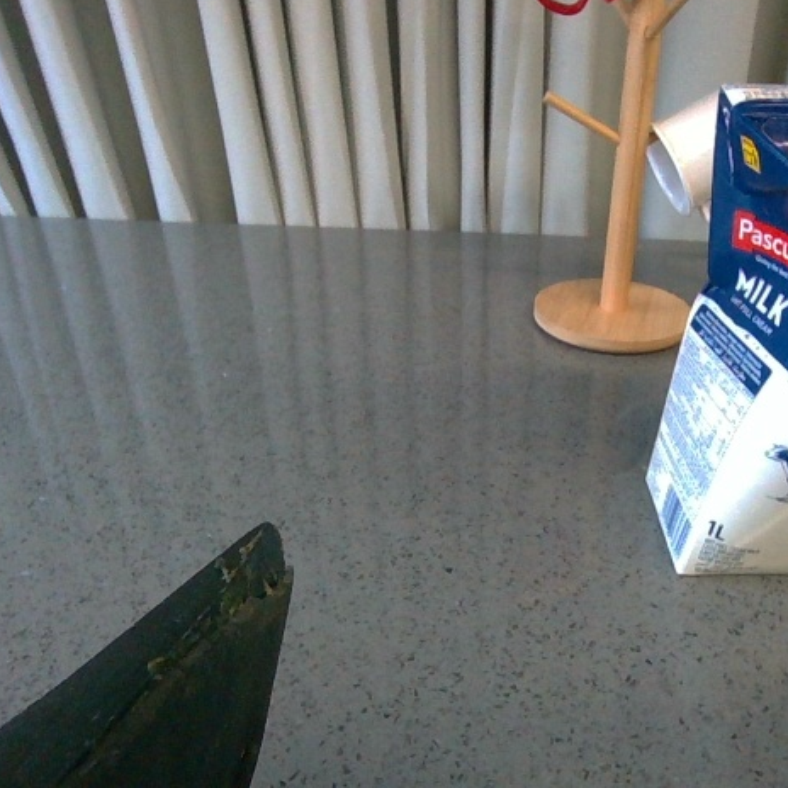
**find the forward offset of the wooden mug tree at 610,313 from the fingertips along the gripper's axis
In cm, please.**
Looks like 41.5 centimetres.

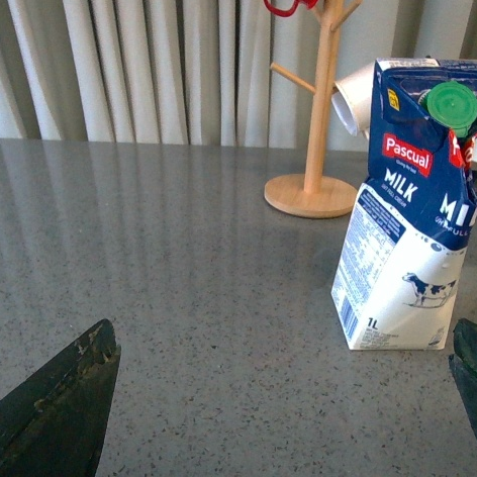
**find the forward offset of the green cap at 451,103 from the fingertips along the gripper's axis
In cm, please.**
Looks like 15.5 centimetres.

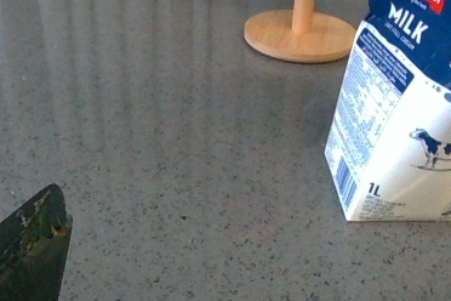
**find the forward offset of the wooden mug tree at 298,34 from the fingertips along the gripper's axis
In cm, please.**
Looks like 41.5 centimetres.

